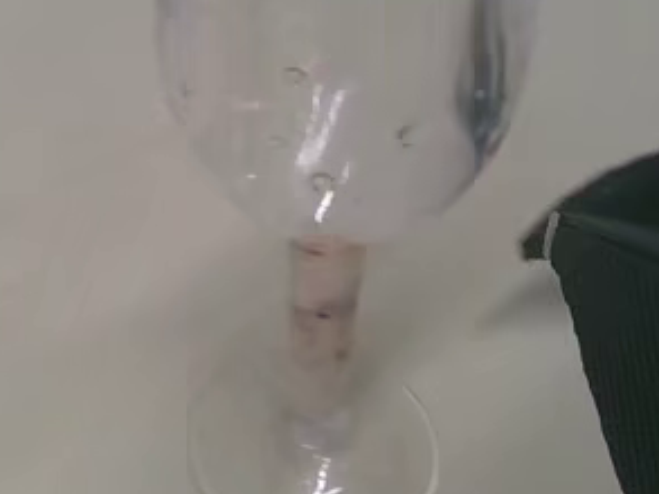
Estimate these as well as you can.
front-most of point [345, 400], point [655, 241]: point [655, 241]
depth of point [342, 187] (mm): 158
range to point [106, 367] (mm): 258
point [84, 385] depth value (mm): 252
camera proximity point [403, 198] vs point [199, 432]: point [403, 198]
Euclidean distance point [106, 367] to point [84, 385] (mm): 9
